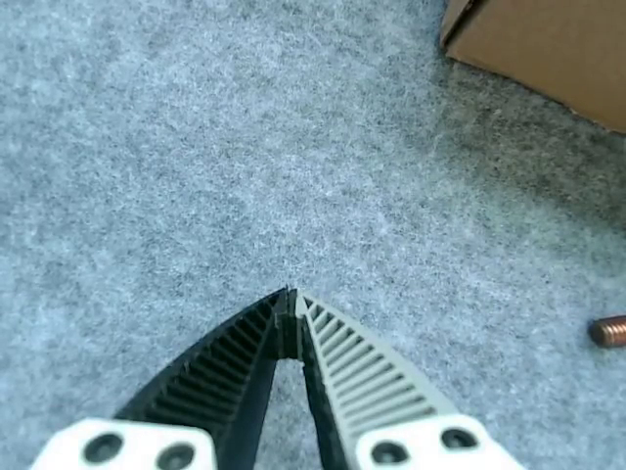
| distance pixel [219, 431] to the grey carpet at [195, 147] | 86 mm |
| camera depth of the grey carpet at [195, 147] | 136 mm |
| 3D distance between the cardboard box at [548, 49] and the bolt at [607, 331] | 88 mm |
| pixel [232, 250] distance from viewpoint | 134 mm |
